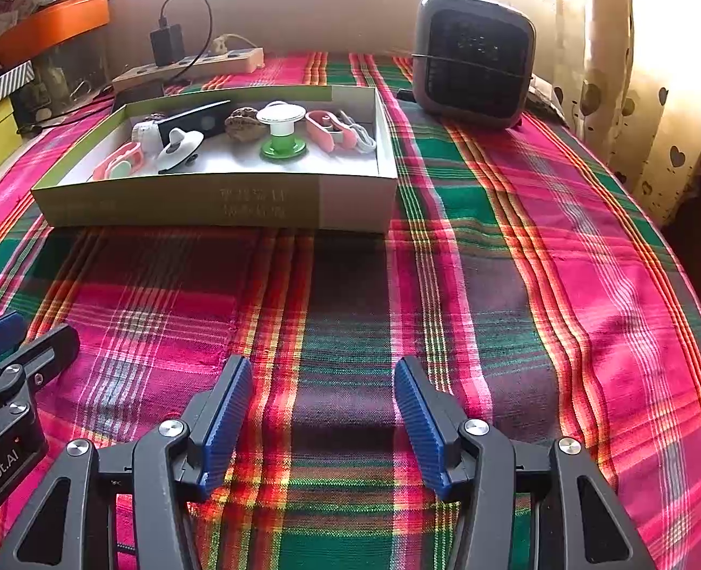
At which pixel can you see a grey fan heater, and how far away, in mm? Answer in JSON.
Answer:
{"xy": [474, 61], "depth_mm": 242}

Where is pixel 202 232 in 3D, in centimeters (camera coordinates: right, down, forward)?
(-8.3, -3.0, 17.2)

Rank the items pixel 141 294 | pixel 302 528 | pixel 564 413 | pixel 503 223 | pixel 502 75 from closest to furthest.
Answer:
pixel 302 528, pixel 564 413, pixel 141 294, pixel 503 223, pixel 502 75

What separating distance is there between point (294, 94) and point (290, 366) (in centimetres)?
22.8

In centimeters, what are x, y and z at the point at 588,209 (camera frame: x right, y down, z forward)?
(20.2, -6.1, 22.1)

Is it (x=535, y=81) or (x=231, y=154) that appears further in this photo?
(x=535, y=81)

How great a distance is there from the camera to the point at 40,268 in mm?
147

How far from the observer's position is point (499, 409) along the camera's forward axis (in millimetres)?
118

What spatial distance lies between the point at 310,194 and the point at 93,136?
8.58 inches

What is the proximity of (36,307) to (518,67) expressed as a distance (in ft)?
1.38

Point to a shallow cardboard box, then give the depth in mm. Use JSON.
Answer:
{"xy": [187, 206], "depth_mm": 161}

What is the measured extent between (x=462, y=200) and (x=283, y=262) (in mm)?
123

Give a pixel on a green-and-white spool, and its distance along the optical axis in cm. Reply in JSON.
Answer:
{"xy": [281, 131], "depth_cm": 21.0}

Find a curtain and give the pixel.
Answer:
[647,79]

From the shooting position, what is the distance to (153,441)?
6.4 cm

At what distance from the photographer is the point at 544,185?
234 millimetres

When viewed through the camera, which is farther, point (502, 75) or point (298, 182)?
point (502, 75)

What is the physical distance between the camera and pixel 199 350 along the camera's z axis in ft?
0.42

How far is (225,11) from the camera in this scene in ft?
1.40

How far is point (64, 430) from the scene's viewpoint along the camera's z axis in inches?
3.66

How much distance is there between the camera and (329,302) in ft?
0.49
